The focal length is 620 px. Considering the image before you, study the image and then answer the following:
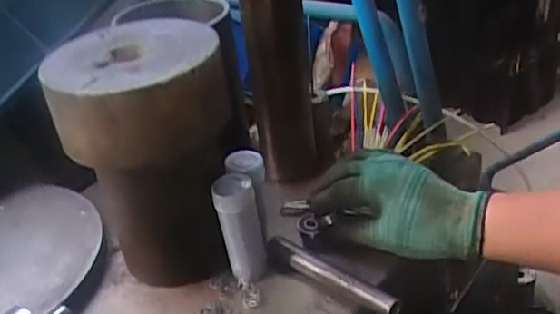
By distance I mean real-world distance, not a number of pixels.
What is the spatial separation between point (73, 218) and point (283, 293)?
25.3cm

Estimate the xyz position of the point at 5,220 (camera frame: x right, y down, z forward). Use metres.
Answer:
(-0.299, 0.069, 0.676)

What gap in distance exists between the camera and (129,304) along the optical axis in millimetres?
581

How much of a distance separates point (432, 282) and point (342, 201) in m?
0.223

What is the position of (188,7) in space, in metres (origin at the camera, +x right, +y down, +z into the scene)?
(-0.116, -0.189, 0.785)

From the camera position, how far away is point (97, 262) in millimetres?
609

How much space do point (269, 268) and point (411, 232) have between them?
0.140 meters

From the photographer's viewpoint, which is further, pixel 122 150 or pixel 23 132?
pixel 23 132

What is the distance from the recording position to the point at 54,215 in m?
0.671

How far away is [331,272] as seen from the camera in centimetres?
55.9

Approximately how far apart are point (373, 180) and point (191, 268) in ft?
0.619

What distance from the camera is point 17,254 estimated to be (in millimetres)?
631

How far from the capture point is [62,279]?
1.923 feet

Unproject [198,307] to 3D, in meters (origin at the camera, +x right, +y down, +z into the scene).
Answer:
(-0.074, 0.136, 0.562)

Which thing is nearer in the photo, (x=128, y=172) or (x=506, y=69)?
(x=128, y=172)

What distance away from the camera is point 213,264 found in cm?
57.9

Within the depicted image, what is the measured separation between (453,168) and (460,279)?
167mm

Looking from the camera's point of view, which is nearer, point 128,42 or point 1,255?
point 128,42

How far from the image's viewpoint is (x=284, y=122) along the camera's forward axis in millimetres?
708

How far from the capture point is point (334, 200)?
1.907 feet

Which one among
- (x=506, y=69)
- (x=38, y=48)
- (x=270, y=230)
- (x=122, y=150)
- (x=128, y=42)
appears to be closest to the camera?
(x=122, y=150)

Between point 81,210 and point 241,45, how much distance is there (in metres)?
0.263

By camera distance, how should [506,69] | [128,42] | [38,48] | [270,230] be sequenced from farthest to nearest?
[506,69] > [38,48] > [270,230] > [128,42]
